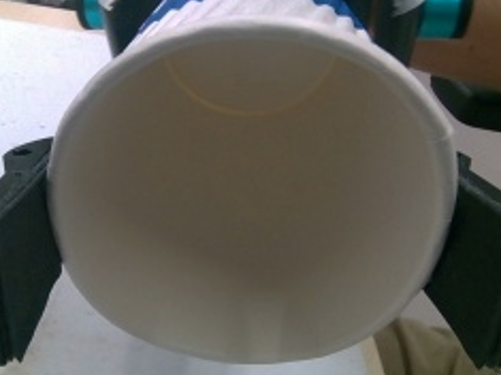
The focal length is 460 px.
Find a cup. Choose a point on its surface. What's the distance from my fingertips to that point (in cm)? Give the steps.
Where the fingertips would meet: at (227, 192), depth ≈ 11.4 cm
Cup: at (293, 261), depth ≈ 9.4 cm
Forward = object depth − fingertip depth = 9.4 − 11.4 = -2.0 cm
Right of the fingertips ≈ 1.2 cm
Down from the fingertips ≈ 1.3 cm
Distance = √(forward² + right² + down²) = √((-2.0)² + 1.2² + 1.3²) = 2.7 cm
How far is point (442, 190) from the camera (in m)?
0.079
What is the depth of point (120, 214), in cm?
9.2
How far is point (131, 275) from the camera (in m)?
0.093
